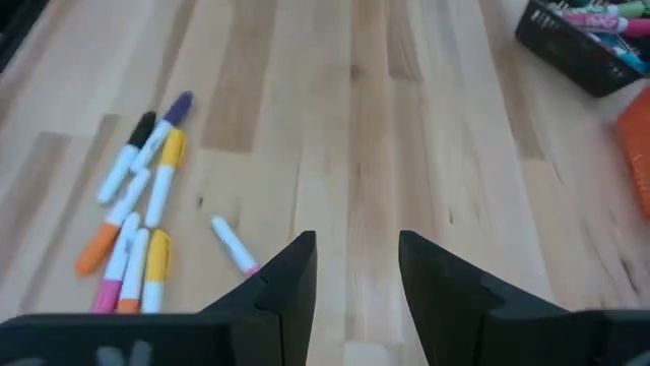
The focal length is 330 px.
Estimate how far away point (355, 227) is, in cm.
27.6
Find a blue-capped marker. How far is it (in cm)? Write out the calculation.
Pixel: (177, 113)
Endpoints: (131, 171), (192, 93)
Size in the image = sqrt((192 - 131)^2 + (171 - 93)^2) = 99 px
Physical size ≈ 8.9 cm
Depth = focal length * physical size / size in the image = 330 * 8.9 / 99 = 29.7 cm
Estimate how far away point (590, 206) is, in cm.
31.7
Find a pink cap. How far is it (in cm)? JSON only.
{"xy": [105, 304], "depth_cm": 21.6}
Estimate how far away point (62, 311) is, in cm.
22.0
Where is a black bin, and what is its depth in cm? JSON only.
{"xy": [556, 41], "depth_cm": 37.9}
